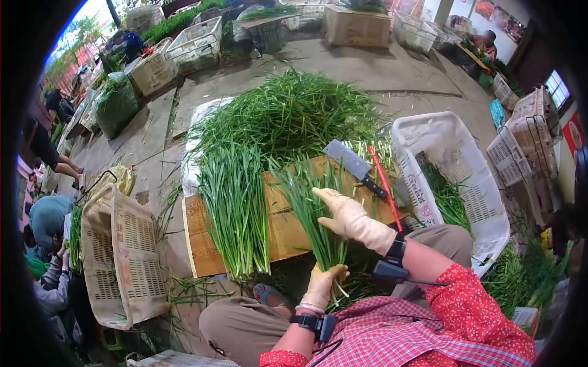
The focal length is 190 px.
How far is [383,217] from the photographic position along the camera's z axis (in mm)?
590

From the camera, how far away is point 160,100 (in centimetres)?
126.0

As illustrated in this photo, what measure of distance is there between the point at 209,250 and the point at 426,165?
3.853 feet

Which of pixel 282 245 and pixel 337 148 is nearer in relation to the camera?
pixel 282 245

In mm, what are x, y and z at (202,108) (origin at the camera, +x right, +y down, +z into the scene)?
(-735, -596, 1125)

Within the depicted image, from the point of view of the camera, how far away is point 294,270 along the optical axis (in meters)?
0.706

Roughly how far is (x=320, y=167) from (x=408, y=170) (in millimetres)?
327

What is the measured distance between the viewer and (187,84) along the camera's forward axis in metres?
1.318

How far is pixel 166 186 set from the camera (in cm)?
93.6

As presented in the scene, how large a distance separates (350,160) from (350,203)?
10.94 inches

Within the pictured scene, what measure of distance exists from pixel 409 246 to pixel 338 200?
0.188 metres

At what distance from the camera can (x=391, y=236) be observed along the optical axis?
33.6cm

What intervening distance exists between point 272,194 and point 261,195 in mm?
40

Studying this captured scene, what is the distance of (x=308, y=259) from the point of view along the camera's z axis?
0.696 metres

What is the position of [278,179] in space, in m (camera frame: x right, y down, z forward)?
(-0.077, -0.037, 0.579)

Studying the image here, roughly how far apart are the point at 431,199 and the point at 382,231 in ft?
0.986

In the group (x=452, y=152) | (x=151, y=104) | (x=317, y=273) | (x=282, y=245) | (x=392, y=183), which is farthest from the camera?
(x=151, y=104)

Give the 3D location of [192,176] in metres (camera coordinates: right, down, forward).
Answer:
(-0.608, -0.082, 0.893)

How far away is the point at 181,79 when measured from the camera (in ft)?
4.477

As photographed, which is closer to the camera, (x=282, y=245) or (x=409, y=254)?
(x=409, y=254)

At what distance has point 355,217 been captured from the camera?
15.42 inches

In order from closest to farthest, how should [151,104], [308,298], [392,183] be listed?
[308,298], [392,183], [151,104]
